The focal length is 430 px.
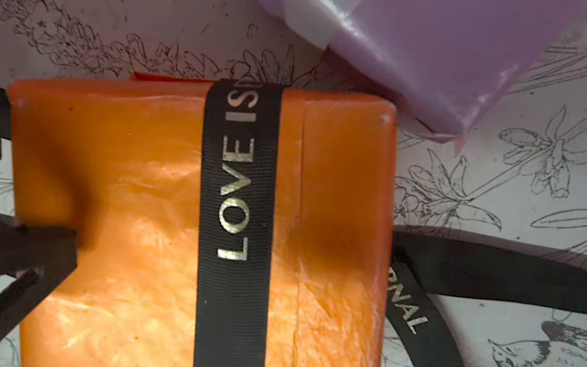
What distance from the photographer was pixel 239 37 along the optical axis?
21.3 cm

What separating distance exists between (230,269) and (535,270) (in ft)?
0.523

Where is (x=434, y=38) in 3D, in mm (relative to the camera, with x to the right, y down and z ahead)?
(42, -41, 135)

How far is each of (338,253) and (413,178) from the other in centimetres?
9.0

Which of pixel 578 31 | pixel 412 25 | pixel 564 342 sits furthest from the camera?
pixel 564 342

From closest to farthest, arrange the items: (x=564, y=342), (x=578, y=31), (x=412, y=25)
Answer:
(x=412, y=25) < (x=578, y=31) < (x=564, y=342)

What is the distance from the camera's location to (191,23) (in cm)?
21.2

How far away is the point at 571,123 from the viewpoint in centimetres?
21.7

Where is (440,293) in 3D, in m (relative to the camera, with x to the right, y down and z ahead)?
(0.072, 0.051, 0.231)

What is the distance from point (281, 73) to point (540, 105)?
0.398ft

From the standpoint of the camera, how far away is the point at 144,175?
5.70 inches

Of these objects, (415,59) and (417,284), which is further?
(417,284)

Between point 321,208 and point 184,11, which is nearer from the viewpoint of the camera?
point 321,208

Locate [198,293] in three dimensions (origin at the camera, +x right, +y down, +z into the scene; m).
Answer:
(-0.034, 0.036, 0.151)

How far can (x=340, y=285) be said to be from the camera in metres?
0.150

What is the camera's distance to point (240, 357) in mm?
154

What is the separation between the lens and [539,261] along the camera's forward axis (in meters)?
0.227

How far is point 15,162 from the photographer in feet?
0.482

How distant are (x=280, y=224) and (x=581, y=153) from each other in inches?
6.22

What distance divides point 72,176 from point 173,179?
0.038 meters

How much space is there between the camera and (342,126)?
0.463 feet

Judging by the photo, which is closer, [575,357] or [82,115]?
[82,115]

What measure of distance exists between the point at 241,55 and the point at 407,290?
5.43 inches
